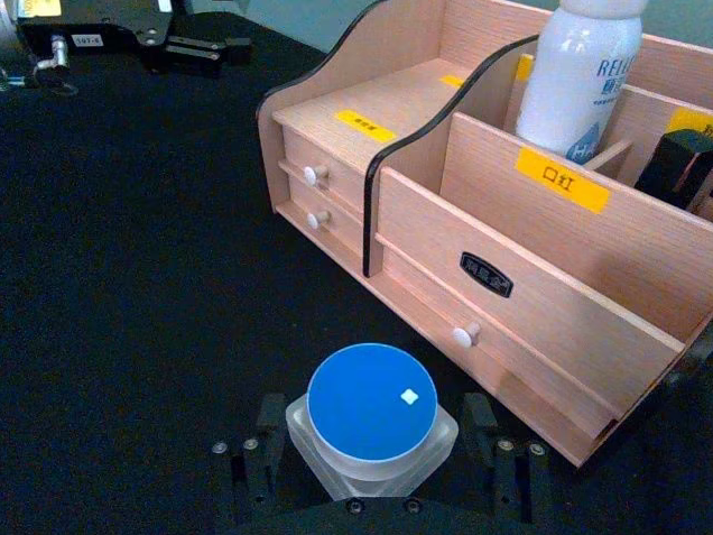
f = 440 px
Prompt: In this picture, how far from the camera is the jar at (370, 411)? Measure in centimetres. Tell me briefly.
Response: 18cm from the camera.

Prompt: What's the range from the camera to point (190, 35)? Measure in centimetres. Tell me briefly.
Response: 68cm.

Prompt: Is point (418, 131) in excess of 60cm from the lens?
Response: Nope

